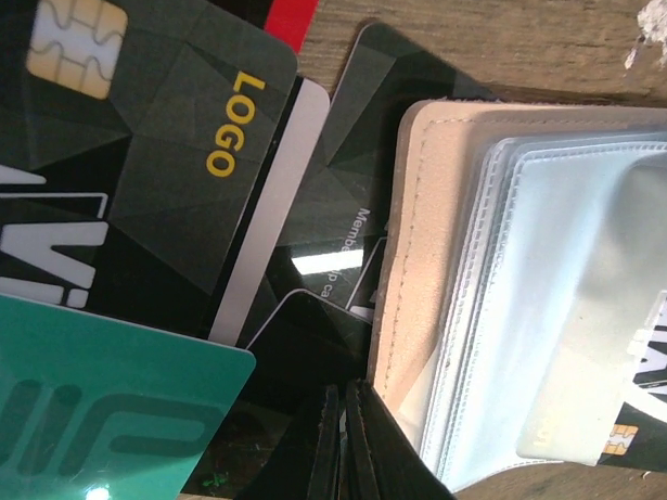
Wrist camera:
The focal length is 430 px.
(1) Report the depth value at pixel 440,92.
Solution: 7.4 cm.
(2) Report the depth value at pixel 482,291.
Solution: 8.6 cm.
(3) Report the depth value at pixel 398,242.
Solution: 7.9 cm.
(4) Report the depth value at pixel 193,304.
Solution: 7.2 cm.
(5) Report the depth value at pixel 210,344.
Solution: 7.6 cm.
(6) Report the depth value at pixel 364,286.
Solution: 8.6 cm.
